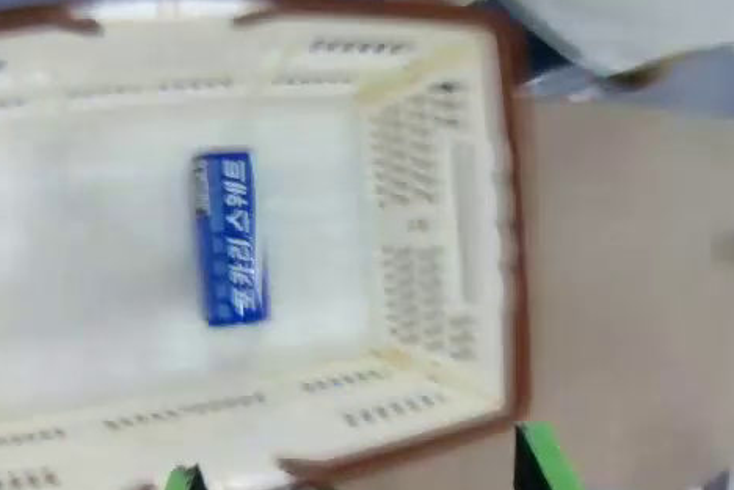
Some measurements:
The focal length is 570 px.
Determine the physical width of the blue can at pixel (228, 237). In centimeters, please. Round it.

5 centimeters

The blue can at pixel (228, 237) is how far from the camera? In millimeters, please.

421 millimeters

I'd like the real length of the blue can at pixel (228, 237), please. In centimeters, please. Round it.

13 centimeters

